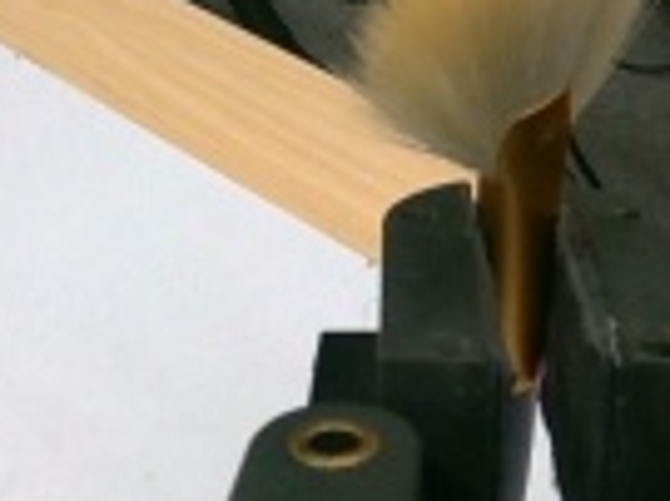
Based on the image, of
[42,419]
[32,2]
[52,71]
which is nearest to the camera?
[42,419]

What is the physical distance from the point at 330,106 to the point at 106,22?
129 millimetres

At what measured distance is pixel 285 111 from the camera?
0.488 meters

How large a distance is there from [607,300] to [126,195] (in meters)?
0.351

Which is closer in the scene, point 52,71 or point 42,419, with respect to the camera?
point 42,419

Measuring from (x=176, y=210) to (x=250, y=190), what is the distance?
0.046 metres

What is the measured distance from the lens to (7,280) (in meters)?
0.385

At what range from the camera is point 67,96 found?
0.462 metres

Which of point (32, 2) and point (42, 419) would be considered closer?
point (42, 419)

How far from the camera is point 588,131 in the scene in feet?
4.925

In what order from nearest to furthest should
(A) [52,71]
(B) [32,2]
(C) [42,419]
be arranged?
(C) [42,419], (A) [52,71], (B) [32,2]

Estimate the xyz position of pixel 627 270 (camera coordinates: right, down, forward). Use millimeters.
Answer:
(24, 2, 88)

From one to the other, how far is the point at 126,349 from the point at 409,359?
0.298 meters

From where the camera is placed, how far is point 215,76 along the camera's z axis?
50.6 cm

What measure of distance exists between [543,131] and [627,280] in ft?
0.047

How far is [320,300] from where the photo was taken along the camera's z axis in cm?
37.9

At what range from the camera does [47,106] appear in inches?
17.97

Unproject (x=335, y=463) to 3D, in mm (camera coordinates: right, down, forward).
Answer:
(0, 13, 69)

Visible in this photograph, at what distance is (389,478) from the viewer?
67 millimetres

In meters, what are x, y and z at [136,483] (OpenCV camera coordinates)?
(-0.058, 0.069, 0.326)

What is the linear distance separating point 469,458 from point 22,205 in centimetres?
36.0

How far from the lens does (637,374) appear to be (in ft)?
0.242
